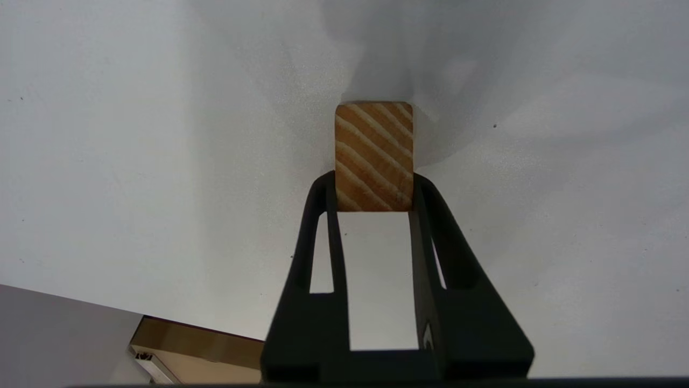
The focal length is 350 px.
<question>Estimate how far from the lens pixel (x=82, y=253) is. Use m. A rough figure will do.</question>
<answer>About 0.22 m</answer>
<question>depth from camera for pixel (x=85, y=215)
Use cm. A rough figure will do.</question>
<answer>About 19 cm</answer>
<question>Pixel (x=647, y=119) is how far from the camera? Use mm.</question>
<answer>About 105 mm</answer>
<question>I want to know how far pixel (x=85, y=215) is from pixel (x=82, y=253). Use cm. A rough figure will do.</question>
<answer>About 5 cm</answer>
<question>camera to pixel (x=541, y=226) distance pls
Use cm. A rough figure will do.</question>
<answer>About 15 cm</answer>
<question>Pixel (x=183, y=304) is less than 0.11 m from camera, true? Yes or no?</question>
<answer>No</answer>
